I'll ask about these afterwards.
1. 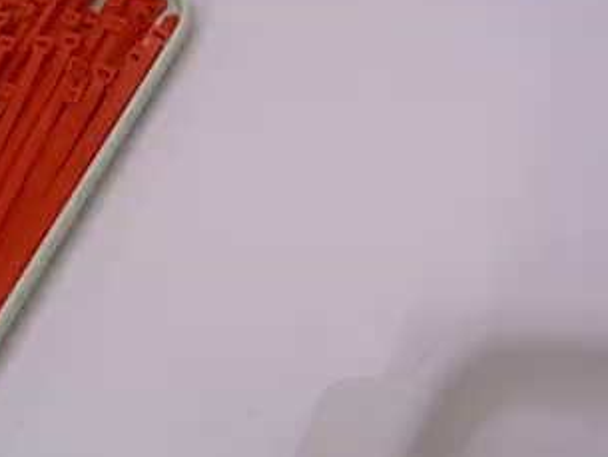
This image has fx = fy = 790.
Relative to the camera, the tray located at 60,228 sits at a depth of 0.323 metres.
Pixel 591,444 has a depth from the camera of 0.264 metres.
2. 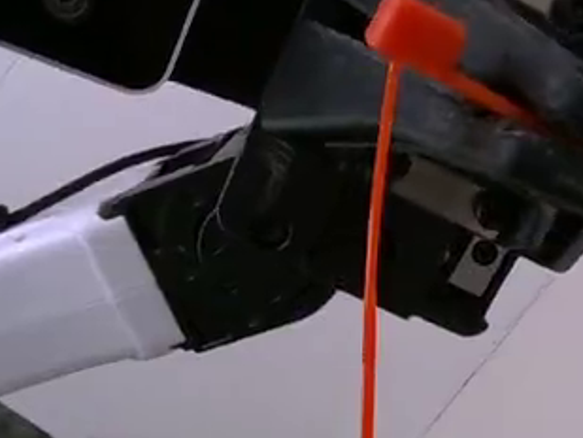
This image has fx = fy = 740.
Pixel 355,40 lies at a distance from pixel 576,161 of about 0.055 metres.
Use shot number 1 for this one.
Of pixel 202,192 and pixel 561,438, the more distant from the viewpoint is pixel 202,192.
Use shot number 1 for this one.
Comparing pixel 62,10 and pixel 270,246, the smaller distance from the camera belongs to pixel 270,246.
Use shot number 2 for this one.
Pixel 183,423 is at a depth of 0.840 metres.
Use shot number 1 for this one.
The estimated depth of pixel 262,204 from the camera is 0.327 metres.
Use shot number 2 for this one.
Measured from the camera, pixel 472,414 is 0.773 metres away.
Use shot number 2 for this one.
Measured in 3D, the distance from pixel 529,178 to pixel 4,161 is 0.803 metres.
